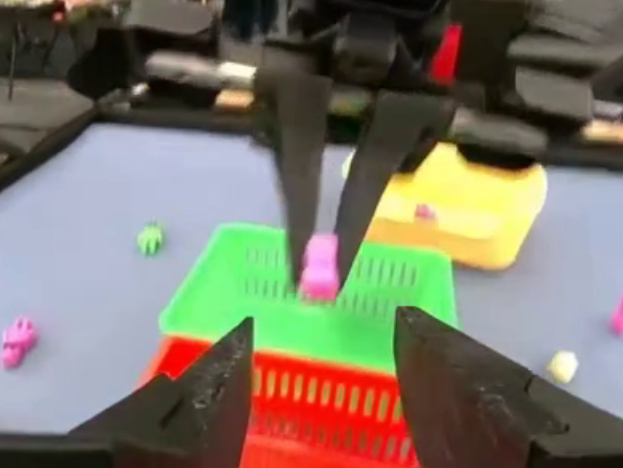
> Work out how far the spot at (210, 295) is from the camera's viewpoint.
32.6 cm
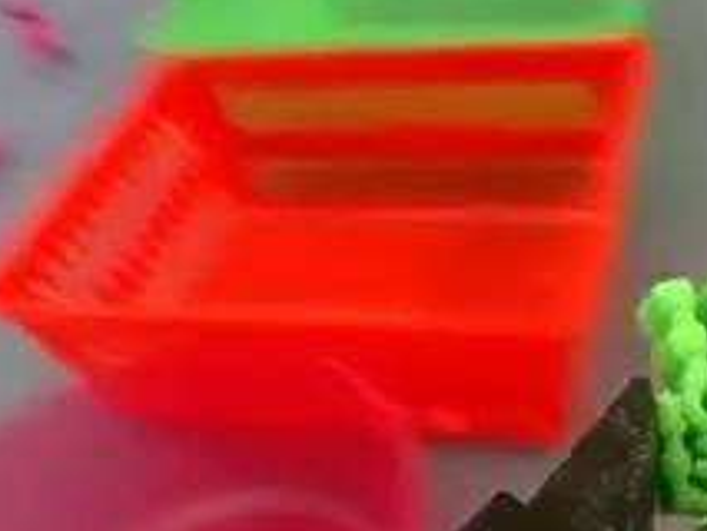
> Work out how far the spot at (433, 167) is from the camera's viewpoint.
33.7 cm
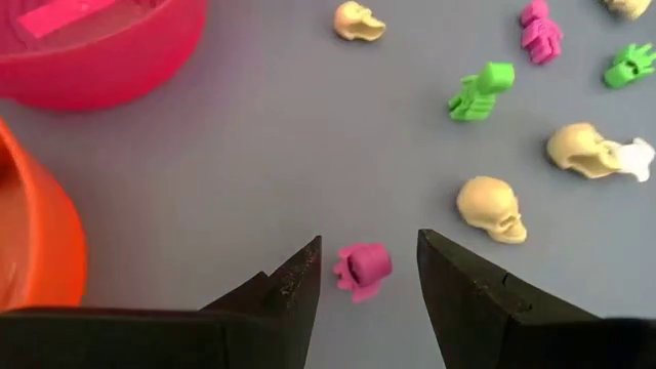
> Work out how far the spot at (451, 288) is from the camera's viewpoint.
7.8 cm
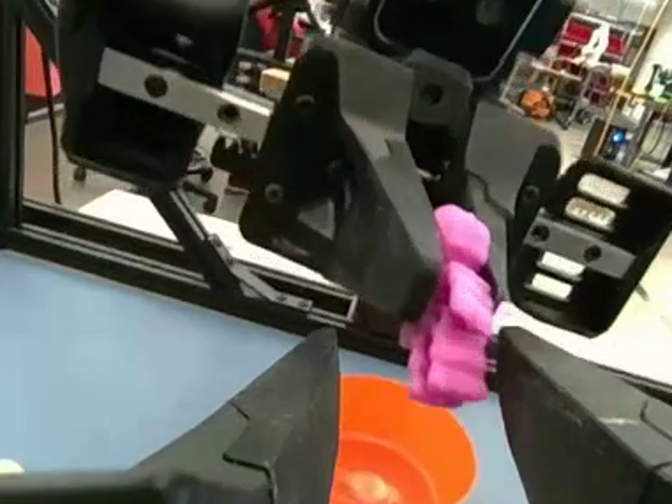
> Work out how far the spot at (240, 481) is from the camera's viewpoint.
5.4 cm
